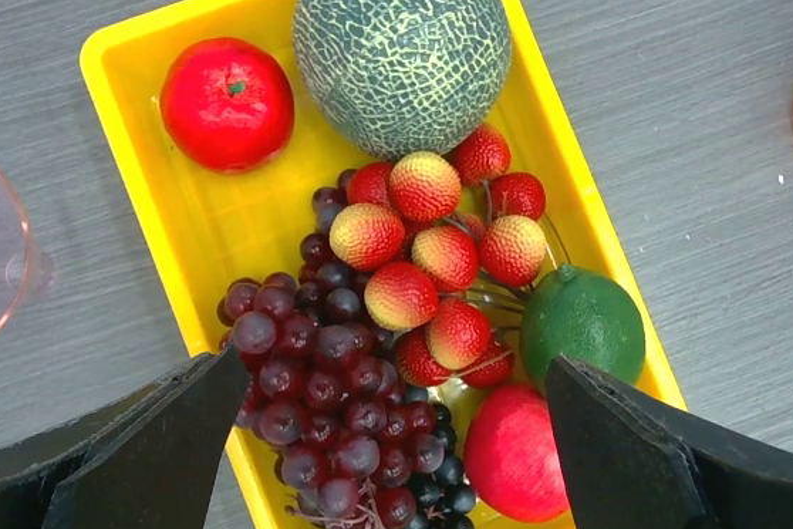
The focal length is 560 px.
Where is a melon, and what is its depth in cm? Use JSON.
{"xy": [401, 34], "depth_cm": 25.6}
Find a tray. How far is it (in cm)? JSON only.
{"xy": [215, 229], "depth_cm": 36.3}
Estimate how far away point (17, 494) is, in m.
0.064
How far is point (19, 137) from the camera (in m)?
0.363
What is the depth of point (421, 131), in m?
0.287
